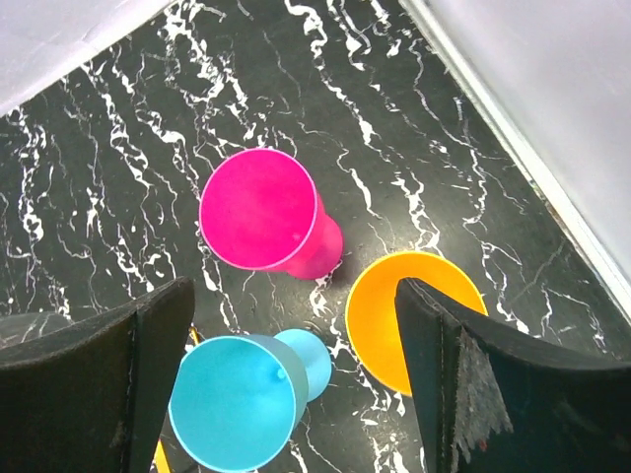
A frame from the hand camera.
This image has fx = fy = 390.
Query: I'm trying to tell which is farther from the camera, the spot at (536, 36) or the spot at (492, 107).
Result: The spot at (492, 107).
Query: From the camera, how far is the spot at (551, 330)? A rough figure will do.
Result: ~358 mm.
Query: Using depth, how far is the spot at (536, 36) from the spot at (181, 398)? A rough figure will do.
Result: ~404 mm.
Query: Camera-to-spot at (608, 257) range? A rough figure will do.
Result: ~355 mm.
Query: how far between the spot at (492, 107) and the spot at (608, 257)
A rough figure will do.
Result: ~186 mm.
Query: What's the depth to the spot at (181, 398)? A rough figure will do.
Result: ~256 mm.
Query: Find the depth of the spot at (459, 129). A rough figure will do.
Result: ~406 mm.
